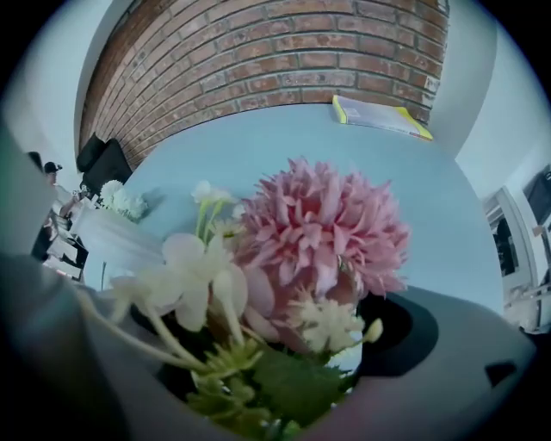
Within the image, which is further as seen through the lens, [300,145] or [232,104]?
[232,104]

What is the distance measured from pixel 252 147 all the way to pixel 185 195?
0.533ft

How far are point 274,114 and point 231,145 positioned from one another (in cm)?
19.4

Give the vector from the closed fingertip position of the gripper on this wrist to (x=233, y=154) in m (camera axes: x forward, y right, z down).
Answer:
(0.144, -0.076, -0.182)

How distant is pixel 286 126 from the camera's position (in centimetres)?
28.0

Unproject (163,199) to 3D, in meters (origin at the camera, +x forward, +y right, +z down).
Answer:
(0.226, -0.235, -0.036)

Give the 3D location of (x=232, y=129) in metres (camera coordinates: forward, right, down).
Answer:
(0.333, -0.121, -0.257)

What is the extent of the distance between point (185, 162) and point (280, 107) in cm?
35.8

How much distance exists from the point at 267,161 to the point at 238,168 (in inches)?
2.10

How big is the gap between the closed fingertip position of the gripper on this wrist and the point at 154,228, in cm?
22.6

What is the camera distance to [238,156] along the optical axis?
0.792ft

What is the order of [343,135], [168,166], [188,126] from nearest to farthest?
[343,135] → [168,166] → [188,126]

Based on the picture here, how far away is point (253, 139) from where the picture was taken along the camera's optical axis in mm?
269

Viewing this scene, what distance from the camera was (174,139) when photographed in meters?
0.47

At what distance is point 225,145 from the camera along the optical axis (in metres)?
0.29

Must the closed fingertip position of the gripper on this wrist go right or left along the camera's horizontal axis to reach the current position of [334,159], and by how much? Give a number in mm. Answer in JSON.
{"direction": "right", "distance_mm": 105}

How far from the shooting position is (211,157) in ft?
0.87

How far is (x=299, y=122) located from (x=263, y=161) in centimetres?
17.3

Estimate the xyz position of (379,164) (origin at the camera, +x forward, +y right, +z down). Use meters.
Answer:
(0.168, 0.170, -0.083)

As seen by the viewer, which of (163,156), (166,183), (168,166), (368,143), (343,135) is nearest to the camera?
(368,143)

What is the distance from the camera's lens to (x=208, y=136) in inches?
13.88

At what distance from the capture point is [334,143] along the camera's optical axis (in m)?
0.21

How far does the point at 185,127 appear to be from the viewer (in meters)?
0.50

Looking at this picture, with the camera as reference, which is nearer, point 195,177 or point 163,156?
point 195,177

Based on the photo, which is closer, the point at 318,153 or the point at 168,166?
the point at 318,153

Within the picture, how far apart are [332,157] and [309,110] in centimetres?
25.3
